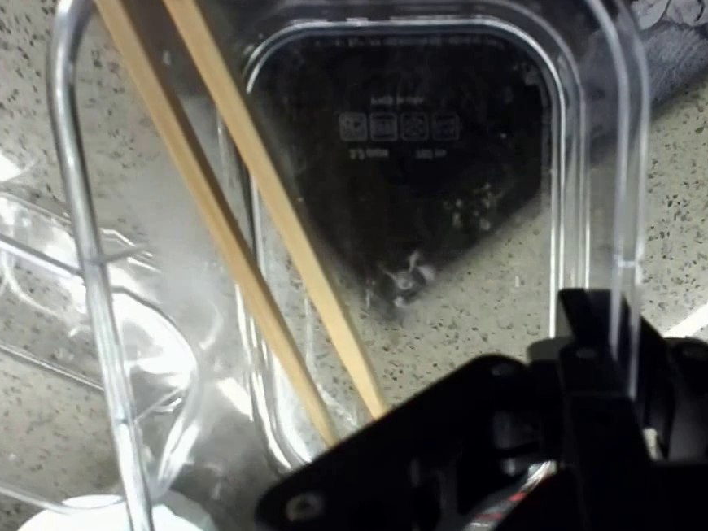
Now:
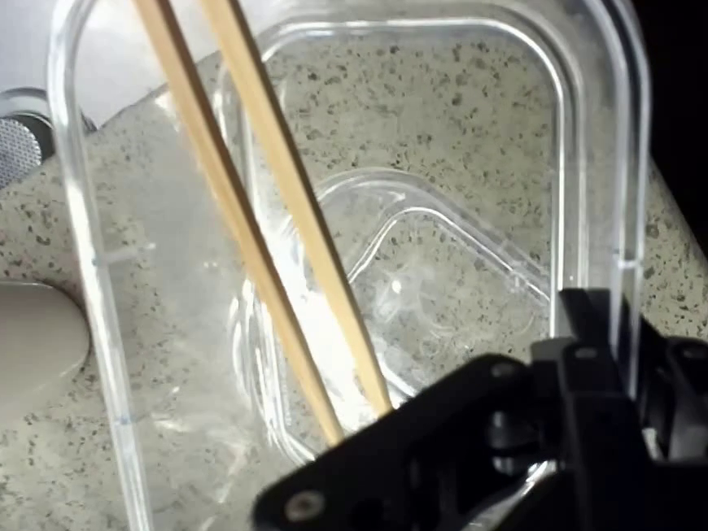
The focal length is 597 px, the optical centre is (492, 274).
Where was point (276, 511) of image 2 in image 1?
on the gripper
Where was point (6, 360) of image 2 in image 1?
out of view
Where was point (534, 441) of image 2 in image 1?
on the gripper
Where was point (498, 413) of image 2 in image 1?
on the gripper
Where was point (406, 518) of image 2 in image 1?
on the gripper
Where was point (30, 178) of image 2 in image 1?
out of view
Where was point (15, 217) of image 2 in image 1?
out of view
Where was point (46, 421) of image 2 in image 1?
out of view
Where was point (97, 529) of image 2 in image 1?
out of view
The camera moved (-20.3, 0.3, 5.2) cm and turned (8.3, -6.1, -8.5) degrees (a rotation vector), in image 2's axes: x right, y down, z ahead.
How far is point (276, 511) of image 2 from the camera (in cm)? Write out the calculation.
Same point in image 1: it moves with the camera, so can't triangulate
Depth by eye ≈ 8.4 cm
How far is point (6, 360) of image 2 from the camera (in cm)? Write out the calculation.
Same point in image 1: out of view, so can't triangulate
Depth by eye ≈ 28.2 cm
